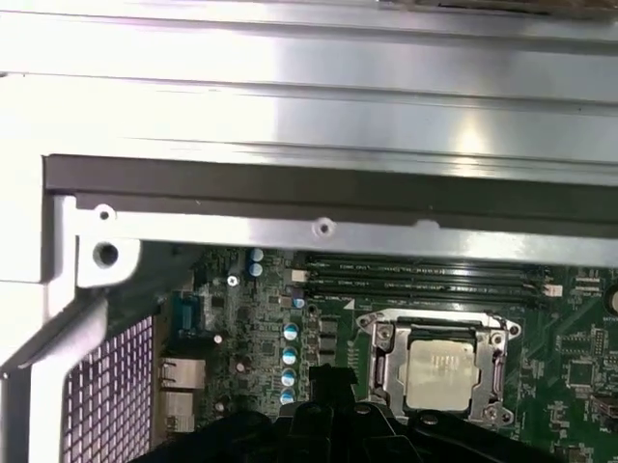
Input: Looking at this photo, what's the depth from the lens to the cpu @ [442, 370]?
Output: 23.3 cm
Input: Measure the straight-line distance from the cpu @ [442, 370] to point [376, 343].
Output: 4.4 cm
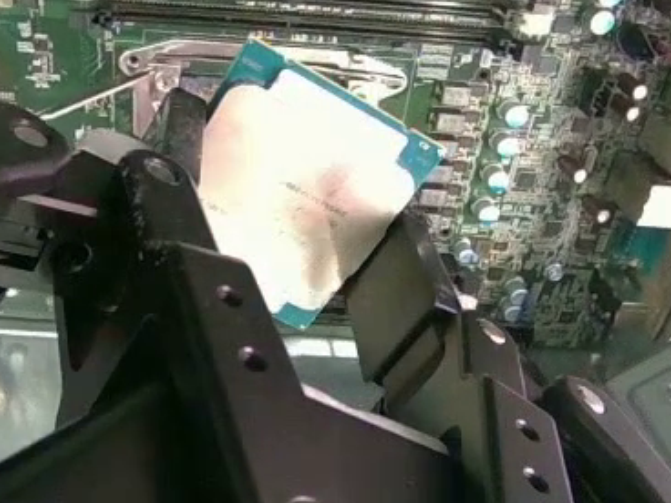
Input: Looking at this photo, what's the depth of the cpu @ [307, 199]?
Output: 14.3 cm
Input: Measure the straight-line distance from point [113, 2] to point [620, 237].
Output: 22.1 cm
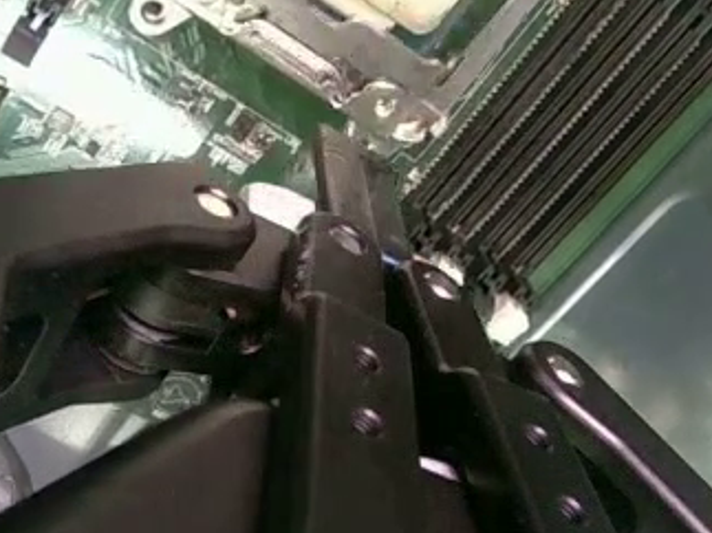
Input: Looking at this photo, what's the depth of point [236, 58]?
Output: 18.8 cm
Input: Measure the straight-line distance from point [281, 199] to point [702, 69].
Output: 11.5 cm
